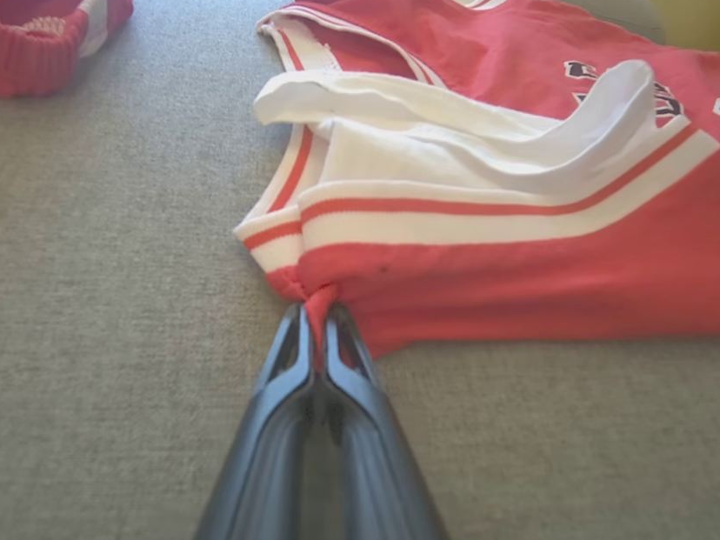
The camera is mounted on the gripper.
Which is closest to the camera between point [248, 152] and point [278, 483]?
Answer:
point [278, 483]
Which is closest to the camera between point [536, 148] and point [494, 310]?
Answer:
point [494, 310]
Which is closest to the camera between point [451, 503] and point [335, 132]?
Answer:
point [451, 503]
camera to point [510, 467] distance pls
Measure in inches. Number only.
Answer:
4.0
